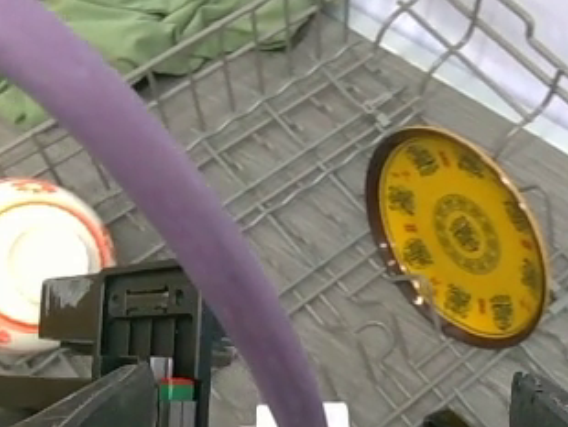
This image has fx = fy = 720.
- Find the real distance, not the image one, between the surface at column 125, row 385 and the surface at column 455, row 165.
A) 460 mm
B) 321 mm
- B) 321 mm
- Find the real distance, not the image one, between the surface at column 303, row 279 and the surface at column 207, row 96.
A) 127 mm
B) 186 mm
- B) 186 mm
- Find the real distance, not the image one, between the surface at column 411, row 310 and the surface at column 389, row 206.
A) 159 mm
B) 75 mm
- B) 75 mm
- Say whether the surface at column 411, row 310 is located less than 1000 mm from the camera that shot this.
A) Yes
B) No
- A) Yes
- Tell me the distance from the viewpoint to the surface at column 207, row 96.
A) 1258 mm
B) 606 mm
- B) 606 mm
